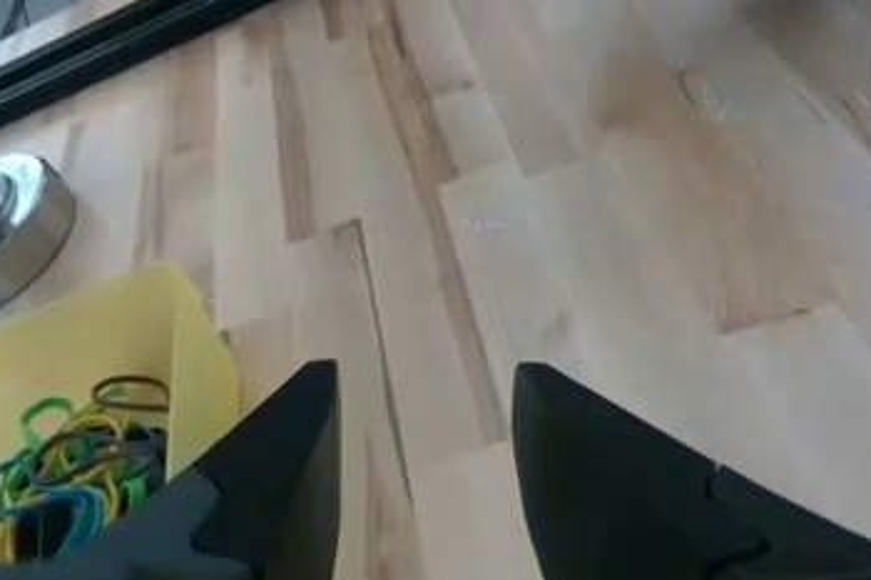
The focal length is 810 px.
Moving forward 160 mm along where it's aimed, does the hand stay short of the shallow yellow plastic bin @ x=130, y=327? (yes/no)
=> yes
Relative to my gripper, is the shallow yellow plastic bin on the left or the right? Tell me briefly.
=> Should be left.
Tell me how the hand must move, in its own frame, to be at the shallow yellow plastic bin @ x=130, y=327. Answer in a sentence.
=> Move the gripper 119 mm to the left, 108 mm down and 253 mm forward.
